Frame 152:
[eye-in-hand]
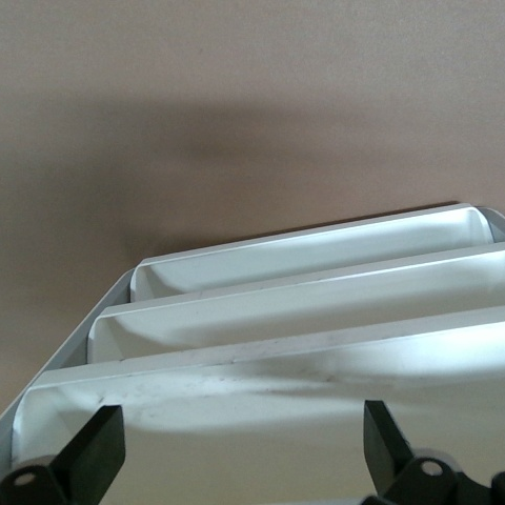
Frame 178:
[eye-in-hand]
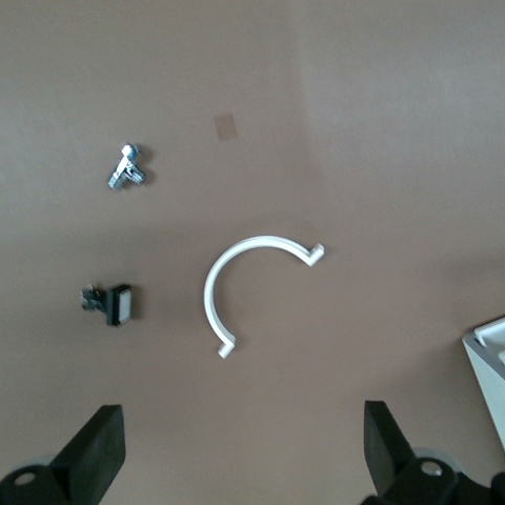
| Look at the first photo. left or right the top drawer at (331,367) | right |
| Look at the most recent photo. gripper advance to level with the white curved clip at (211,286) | 37 centimetres |
